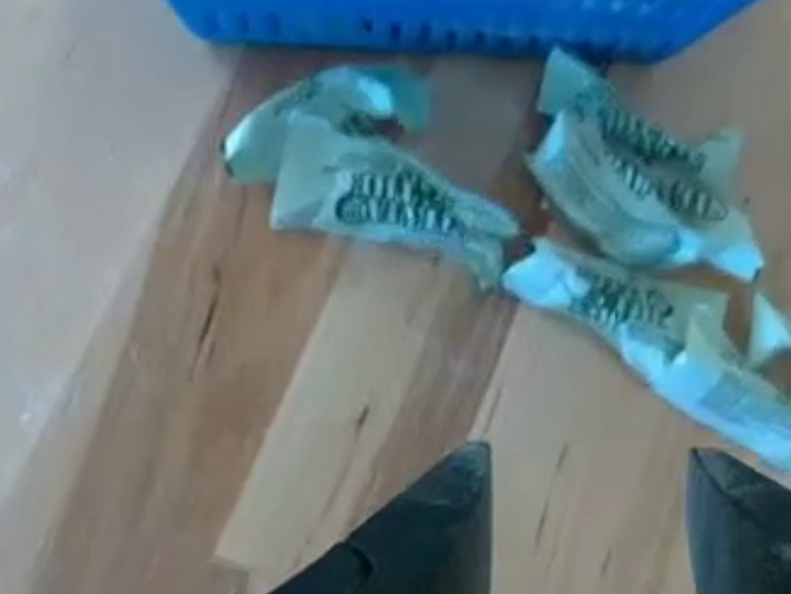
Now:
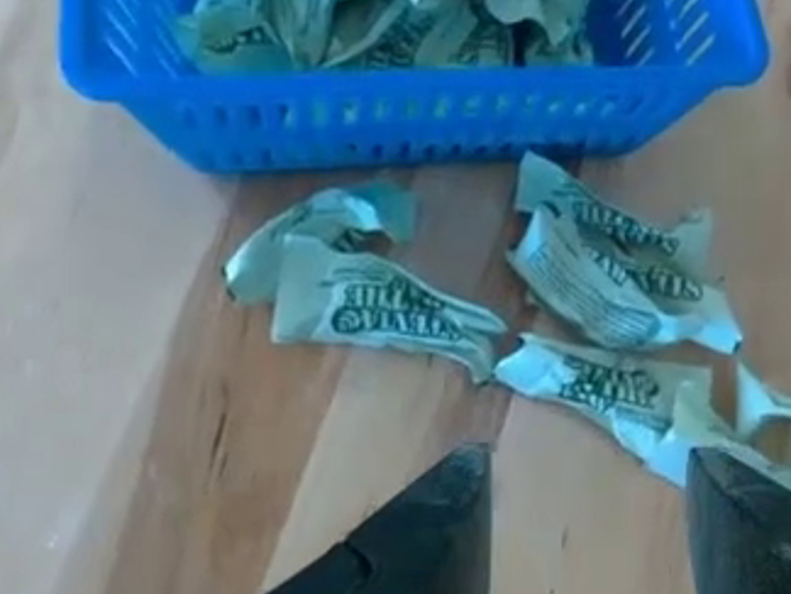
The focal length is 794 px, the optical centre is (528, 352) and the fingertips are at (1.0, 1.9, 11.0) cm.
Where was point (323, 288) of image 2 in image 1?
[328, 173]
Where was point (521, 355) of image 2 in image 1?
[531, 263]
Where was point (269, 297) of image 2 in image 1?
[270, 177]
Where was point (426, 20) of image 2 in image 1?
out of view
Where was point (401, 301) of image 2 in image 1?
[411, 195]
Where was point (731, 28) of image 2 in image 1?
out of view
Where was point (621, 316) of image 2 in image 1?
[639, 231]
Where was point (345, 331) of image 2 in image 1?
[349, 221]
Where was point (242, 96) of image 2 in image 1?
out of view
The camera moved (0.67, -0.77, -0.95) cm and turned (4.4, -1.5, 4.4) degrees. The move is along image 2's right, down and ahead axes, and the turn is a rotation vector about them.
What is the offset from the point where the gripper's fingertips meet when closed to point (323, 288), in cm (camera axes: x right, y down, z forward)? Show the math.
Same point in image 1: (328, 173)
Lens distortion: small
With the camera's turn undone = (328, 173) rotated by (-4.4, 1.5, -4.4) degrees = (342, 252)
Disparity in y = 252 - 288 = -36 px
Pixels from centre = 252 - 352 = -100 px
Depth = (focal length × move down - pixels from centre × move ahead) / disparity = (794 × (-0.77) - (-100) × (-0.95)) / (-36) = (-611.38 - 95) / (-36) = -706.38 / (-36) = 19.6 cm
Right of the camera = (x - centre x) × depth / focal length = (323 - 528) × 19.6 / 794 = -5.1 cm
Down from the camera = (y - centre y) × depth / focal length = (288 - 352) × 19.6 / 794 = -1.6 cm
From the fingertips = (right, down, depth) - fingertips = (-5.1, -1.6, 19.6) - (1.0, 1.9, 11.0) = (-6.1, -3.5, 8.6) cm
If I closed now, would that point be between the fingertips? no
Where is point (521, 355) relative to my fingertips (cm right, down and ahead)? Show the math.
Same point in image 1: (531, 263)
Lens distortion: small
With the camera's turn undone = (531, 263) rotated by (-4.4, 1.5, -4.4) degrees = (547, 323)
Disparity in y = 323 - 355 = -32 px
Pixels from centre = 323 - 352 = -29 px
Depth = (focal length × move down - pixels from centre × move ahead) / disparity = (794 × (-0.77) - (-29) × (-0.95)) / (-32) = (-611.38 - 27.55) / (-32) = -638.93 / (-32) = 20.0 cm
Right of the camera = (x - centre x) × depth / focal length = (521 - 528) × 20.0 / 794 = -0.2 cm
Down from the camera = (y - centre y) × depth / focal length = (355 - 352) × 20.0 / 794 = 0.1 cm
From the fingertips = (right, down, depth) - fingertips = (-0.2, 0.1, 20.0) - (1.0, 1.9, 11.0) = (-1.2, -1.8, 9.0) cm
If I closed now, would that point be between the fingertips? no
